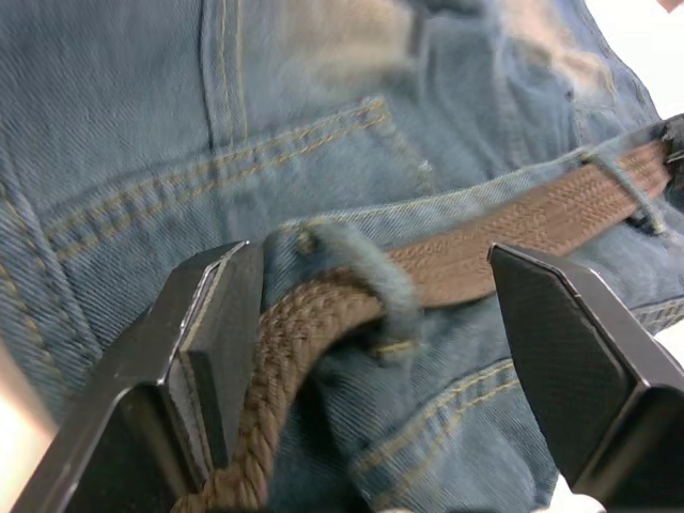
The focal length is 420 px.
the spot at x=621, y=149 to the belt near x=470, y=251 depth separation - 4 inches.
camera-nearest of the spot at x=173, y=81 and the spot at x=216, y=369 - The spot at x=216, y=369.
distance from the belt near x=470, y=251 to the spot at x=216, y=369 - 4 inches.
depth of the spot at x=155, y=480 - 2 inches.
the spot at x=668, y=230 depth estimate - 9 inches.
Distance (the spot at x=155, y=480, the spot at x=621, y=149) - 11 inches.
